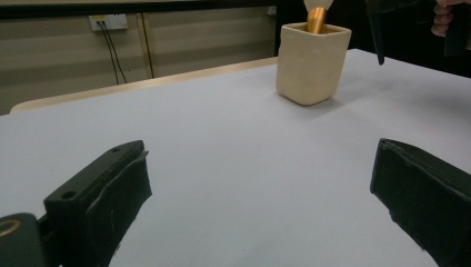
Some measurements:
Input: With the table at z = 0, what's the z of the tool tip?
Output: 11.1 cm
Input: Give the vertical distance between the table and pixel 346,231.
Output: 0.0 cm
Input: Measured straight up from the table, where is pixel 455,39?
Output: 10.1 cm
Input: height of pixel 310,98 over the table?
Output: 1.7 cm
